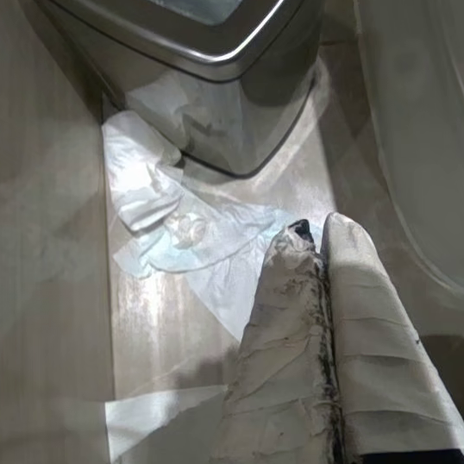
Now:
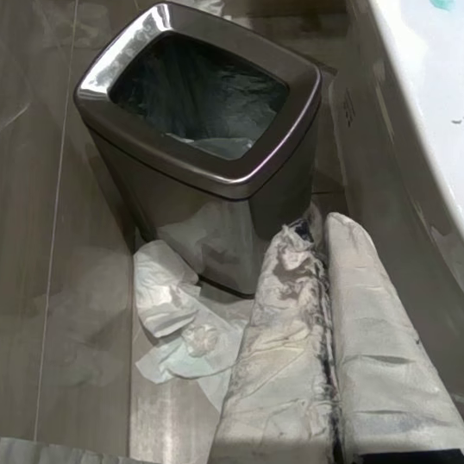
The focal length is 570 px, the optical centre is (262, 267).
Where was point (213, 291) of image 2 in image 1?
[198, 169]
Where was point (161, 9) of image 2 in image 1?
out of view
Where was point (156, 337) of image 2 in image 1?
[134, 229]
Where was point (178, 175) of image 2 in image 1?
[142, 46]
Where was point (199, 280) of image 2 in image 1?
[182, 157]
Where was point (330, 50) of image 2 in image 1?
out of view
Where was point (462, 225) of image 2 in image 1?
out of view
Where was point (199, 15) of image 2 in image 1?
out of view
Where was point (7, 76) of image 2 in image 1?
out of view
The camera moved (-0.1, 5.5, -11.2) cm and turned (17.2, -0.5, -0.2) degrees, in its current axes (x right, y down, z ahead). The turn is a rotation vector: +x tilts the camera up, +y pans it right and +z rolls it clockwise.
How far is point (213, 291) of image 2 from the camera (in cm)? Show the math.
Same point in image 1: (198, 169)
Lens distortion: small
With the camera's turn undone = (198, 169) rotated by (-17.2, 0.5, 0.2) degrees = (203, 341)
Disparity in y = 341 - 291 = 50 px
Pixels from centre = 341 - 267 = 74 px
Depth = (focal length * move down - pixels from centre * move ahead) / disparity = (570 * 5.5 - 74 * (-11.2)) / 50 = (3135 - (-828.8)) / 50 = 3963.8 / 50 = 79.3 cm
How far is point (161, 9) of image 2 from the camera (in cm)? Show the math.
Same point in image 1: out of view, so can't triangulate
Depth ≈ 60.7 cm
